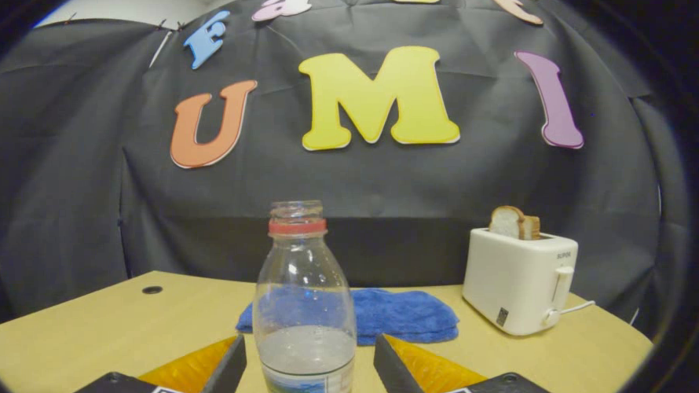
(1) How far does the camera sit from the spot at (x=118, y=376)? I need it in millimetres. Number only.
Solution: 40
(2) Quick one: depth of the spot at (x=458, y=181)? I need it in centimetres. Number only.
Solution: 51.9
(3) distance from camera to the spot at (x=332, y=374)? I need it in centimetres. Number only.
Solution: 10.4
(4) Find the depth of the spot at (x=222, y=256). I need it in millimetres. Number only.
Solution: 627
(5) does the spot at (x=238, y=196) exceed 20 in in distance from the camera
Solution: Yes.
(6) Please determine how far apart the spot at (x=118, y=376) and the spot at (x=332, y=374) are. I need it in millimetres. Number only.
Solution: 106
